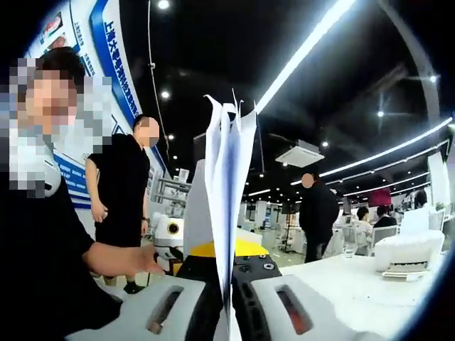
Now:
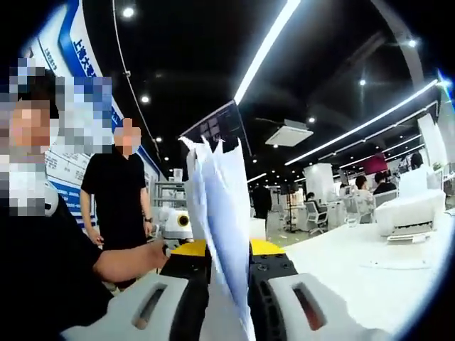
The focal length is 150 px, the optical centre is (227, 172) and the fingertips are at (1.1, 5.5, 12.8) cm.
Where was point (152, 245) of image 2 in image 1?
[143, 248]
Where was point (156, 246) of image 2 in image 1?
[147, 250]
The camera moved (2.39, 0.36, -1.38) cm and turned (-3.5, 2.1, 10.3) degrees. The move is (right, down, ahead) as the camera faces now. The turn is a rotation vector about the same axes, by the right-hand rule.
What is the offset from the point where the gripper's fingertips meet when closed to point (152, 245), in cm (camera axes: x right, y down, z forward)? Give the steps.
In image 1: (143, 248)
Lens distortion: too large to triangulate
Depth ~ 27.5 cm
Right of the camera ~ -16.7 cm
Down from the camera ~ 16.2 cm
Offset = (right, down, depth) - fingertips = (-16.7, 16.2, 27.5) - (1.1, 5.5, 12.8) = (-17.8, 10.7, 14.7) cm
If I closed now, would that point be between the fingertips? no
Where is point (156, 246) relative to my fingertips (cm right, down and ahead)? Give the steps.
In image 1: (147, 250)
Lens distortion: too large to triangulate
Depth ~ 26.9 cm
Right of the camera ~ -15.3 cm
Down from the camera ~ 16.0 cm
Offset = (right, down, depth) - fingertips = (-15.3, 16.0, 26.9) - (1.1, 5.5, 12.8) = (-16.4, 10.5, 14.1) cm
If I closed now, would that point be between the fingertips? no
